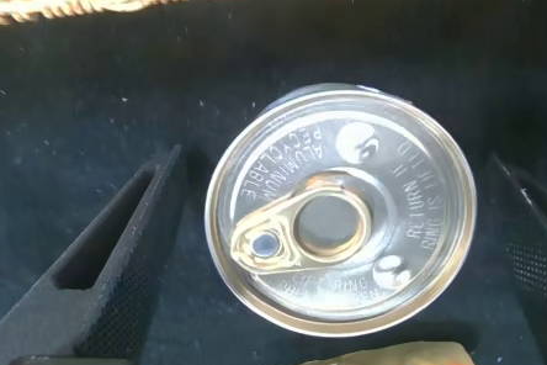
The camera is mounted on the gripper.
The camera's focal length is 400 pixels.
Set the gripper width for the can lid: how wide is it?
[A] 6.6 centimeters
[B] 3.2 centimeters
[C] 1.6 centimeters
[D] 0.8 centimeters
A

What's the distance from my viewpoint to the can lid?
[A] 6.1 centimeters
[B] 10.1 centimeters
B

